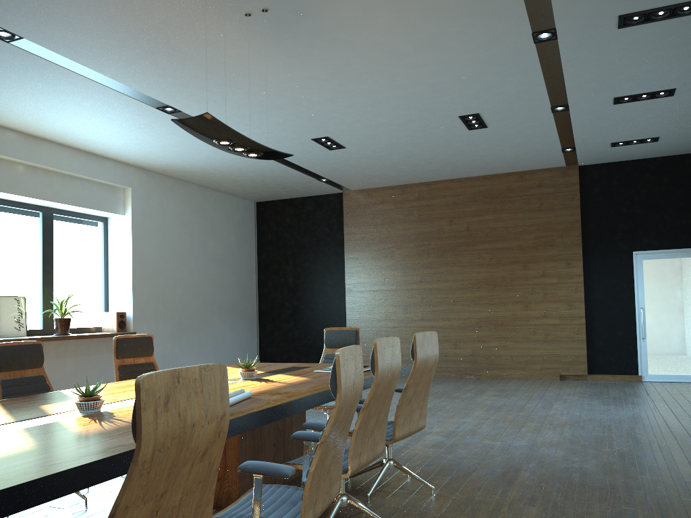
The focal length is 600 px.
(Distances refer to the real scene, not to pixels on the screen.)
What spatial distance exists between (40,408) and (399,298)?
8.71m

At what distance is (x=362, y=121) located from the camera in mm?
7675

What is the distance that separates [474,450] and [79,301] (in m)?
6.57

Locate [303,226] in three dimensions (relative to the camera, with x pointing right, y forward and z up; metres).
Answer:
(-0.88, 12.49, 1.25)

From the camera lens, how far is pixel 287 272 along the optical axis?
12.6 meters

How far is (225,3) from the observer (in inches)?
184

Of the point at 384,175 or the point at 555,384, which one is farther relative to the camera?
the point at 384,175

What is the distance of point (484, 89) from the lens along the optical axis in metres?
6.66

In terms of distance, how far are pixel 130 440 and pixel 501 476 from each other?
10.2 ft

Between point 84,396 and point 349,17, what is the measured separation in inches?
143

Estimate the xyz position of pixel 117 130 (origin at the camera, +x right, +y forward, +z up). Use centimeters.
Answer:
(-296, 777, 203)

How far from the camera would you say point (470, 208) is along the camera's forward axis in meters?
11.0

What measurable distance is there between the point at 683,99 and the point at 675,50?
5.39 feet

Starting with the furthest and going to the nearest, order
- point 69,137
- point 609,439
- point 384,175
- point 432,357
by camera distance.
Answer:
point 384,175, point 69,137, point 609,439, point 432,357

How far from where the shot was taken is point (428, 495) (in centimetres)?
411

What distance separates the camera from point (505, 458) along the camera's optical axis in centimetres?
505

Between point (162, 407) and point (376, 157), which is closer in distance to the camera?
point (162, 407)

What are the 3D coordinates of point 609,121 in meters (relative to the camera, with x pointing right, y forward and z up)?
(3.51, 7.95, 2.19)

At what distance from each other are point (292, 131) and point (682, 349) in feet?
23.4

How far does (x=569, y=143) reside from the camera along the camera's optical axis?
8.96m

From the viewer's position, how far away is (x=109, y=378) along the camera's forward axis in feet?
30.0

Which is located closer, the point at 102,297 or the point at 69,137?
the point at 69,137

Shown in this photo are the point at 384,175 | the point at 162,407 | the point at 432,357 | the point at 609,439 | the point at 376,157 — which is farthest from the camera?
the point at 384,175
